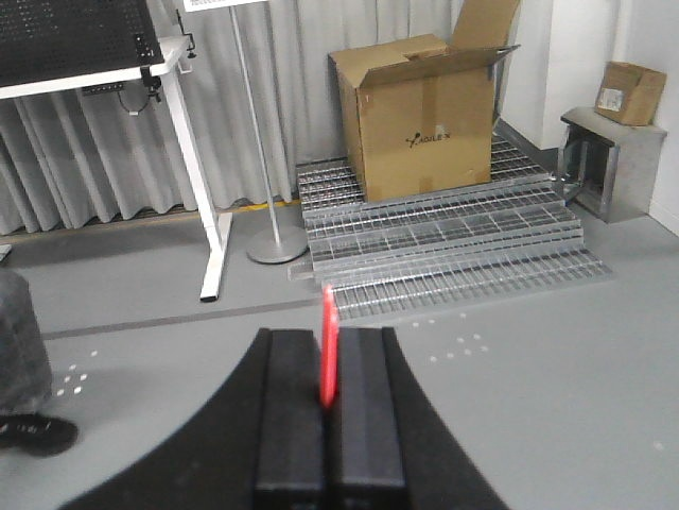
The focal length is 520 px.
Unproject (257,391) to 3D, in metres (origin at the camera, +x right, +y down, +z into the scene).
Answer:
(-0.013, 0.030, 0.097)

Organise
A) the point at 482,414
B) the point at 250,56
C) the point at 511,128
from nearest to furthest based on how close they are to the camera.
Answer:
the point at 482,414
the point at 250,56
the point at 511,128

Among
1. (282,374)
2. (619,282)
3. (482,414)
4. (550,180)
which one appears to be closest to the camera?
(282,374)

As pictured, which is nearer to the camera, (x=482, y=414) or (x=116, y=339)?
(x=482, y=414)

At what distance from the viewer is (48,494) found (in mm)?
1295

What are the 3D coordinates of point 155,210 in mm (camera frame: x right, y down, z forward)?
(-854, -100, 2603)

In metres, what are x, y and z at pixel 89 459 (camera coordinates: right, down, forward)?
(-0.619, 0.594, 1.372)

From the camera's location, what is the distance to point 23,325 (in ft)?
4.205

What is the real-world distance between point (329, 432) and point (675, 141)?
86.05 inches

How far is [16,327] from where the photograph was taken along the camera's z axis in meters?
1.261

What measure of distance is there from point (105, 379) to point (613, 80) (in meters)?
2.064

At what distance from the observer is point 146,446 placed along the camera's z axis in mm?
1356

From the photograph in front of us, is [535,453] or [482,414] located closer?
[535,453]

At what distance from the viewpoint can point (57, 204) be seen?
244.9cm

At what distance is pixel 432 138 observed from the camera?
1.890m

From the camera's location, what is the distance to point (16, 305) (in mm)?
1259

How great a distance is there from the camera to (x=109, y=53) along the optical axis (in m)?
1.546

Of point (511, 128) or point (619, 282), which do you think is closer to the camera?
point (619, 282)

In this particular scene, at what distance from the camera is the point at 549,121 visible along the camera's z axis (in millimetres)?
2394

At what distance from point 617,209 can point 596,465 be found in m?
1.161

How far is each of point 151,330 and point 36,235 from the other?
1144mm

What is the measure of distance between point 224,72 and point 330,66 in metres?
0.471

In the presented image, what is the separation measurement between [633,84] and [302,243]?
135.0cm
